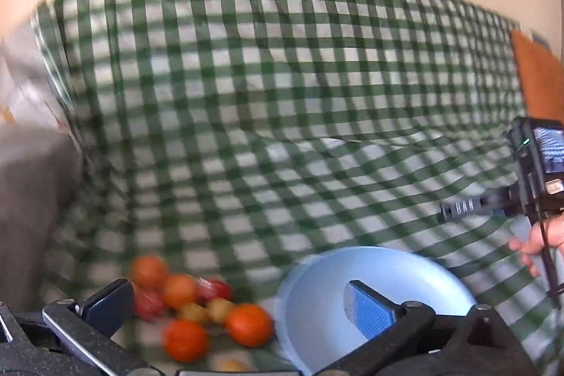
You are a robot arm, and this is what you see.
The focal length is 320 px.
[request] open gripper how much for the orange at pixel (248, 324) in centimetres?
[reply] 4.6
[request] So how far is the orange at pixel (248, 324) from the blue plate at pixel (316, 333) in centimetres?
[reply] 6.7
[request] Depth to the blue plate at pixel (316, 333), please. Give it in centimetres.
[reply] 29.0
